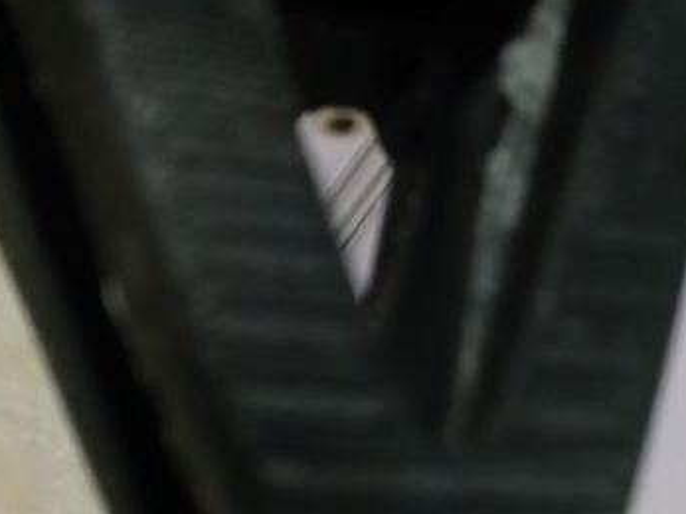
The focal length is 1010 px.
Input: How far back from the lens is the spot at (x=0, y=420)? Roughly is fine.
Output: roughly 19 inches
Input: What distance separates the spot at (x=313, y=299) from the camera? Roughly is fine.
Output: roughly 2 inches
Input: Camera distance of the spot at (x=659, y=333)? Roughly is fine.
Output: roughly 2 inches
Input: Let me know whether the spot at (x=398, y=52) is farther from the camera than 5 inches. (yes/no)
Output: no
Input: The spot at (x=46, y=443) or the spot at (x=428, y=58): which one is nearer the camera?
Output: the spot at (x=428, y=58)
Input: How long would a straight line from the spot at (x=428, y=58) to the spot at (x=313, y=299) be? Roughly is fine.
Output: roughly 2 inches
